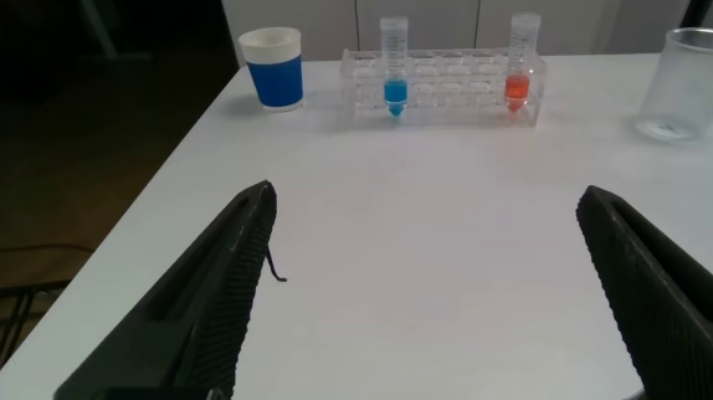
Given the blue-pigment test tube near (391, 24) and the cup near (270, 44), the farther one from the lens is the cup.
